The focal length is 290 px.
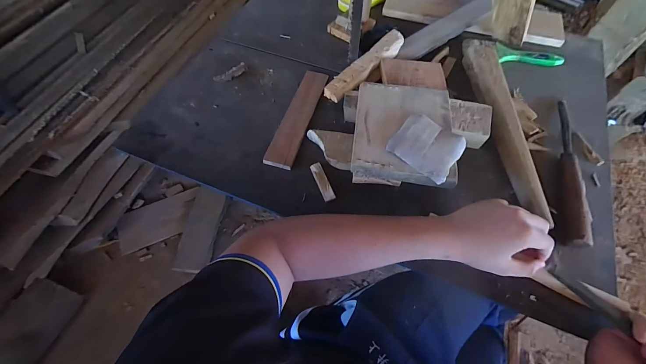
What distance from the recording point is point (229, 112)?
54.2 centimetres

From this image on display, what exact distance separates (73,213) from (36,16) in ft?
2.024

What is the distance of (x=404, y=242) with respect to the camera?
37.9 cm

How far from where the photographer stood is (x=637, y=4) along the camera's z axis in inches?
33.67

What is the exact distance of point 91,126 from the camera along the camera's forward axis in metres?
1.002

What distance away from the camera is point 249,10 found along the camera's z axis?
675mm

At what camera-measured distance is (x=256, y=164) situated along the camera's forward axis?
1.642 feet

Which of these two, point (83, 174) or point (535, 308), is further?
point (83, 174)

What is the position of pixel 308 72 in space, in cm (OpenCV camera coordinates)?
(-2.9, -21.7, 58.0)

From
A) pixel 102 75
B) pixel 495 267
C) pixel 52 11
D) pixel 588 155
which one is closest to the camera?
pixel 495 267

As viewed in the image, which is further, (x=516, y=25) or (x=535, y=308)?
(x=516, y=25)

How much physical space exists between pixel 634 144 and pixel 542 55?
117.8 cm

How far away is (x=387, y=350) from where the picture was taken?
0.448 metres

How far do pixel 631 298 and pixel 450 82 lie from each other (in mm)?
1196

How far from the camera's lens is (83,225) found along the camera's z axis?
1.047 m

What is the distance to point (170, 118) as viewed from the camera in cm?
53.6

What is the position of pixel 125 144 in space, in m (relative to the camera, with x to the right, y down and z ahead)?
(-0.351, -0.067, 0.519)

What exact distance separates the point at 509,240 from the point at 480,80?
12.58 inches

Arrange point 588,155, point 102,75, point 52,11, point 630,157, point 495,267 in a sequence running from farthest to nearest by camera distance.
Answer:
point 630,157 → point 102,75 → point 52,11 → point 588,155 → point 495,267

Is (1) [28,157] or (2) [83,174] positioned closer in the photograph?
(1) [28,157]

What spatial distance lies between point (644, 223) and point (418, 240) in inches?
57.48

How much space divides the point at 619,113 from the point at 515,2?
42.78 inches

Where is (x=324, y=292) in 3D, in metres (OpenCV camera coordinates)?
(0.004, 0.407, 1.078)
